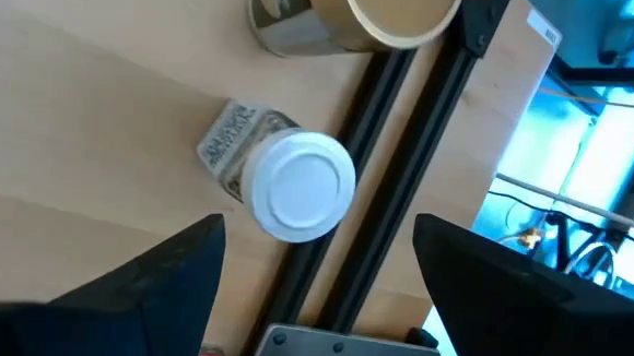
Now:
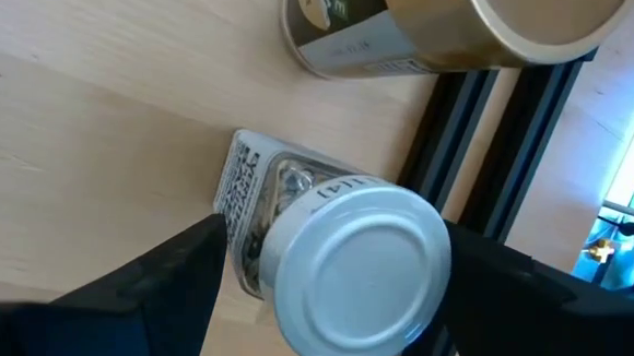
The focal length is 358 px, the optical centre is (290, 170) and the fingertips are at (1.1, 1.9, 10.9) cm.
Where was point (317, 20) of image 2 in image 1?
[272, 11]
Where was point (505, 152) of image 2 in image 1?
[418, 126]
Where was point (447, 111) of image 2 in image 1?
[373, 89]
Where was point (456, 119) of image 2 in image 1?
[378, 96]
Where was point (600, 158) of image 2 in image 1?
[495, 139]
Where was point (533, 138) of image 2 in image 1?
[439, 116]
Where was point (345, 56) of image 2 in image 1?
[290, 38]
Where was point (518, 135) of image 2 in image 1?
[428, 114]
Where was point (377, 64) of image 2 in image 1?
[311, 46]
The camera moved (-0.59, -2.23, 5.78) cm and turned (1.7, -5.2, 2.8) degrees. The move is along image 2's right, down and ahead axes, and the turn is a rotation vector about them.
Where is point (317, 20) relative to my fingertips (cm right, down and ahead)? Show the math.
Same point in image 1: (272, 11)
Lens distortion: small
With the camera's turn undone = (272, 11) rotated by (-1.7, 5.2, -2.8) degrees = (297, 24)
Shift in x = 297 − 317 = -20 px
Pixels from centre = 297 − 290 = 7 px
Depth = (focal length × move right − pixels from centre × move ahead) ÷ shift = (358 × (-0.59) − 7 × 5.78) ÷ (-20) = (-211.22 − 40.46) ÷ (-20) = -251.68 ÷ (-20) = 12.6 cm
Right of the camera = (x − centre x) × depth ÷ focal length = (317 − 290) × 12.6 ÷ 358 = 1.0 cm
Down from the camera = (y − centre y) × depth ÷ focal length = (20 − 170) × 12.6 ÷ 358 = -5.3 cm
From the fingertips = (right, down, depth) − fingertips = (1.0, -5.3, 12.6) − (1.1, 1.9, 10.9) = (-0.1, -7.2, 1.7) cm
If I closed now, would that point be between the fingertips? no
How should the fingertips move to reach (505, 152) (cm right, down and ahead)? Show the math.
Same point in image 1: (418, 126)
Lens distortion: small
With the camera's turn undone = (418, 126) rotated by (-1.7, 5.2, -2.8) degrees = (453, 128)
Shift in x = 453 − 505 = -52 px
Pixels from centre = 453 − 290 = 163 px
Depth = (focal length × move right − pixels from centre × move ahead) ÷ shift = (358 × (-0.59) − 163 × 5.78) ÷ (-52) = (-211.22 − 942.14) ÷ (-52) = -1153.36 ÷ (-52) = 22.2 cm
Right of the camera ≈ 13.5 cm
Down from the camera ≈ -1.2 cm
From the fingertips = (right, down, depth) − fingertips = (13.5, -1.2, 22.2) − (1.1, 1.9, 10.9) = (12.4, -3.1, 11.3) cm
If I closed now, would that point be between the fingertips? no
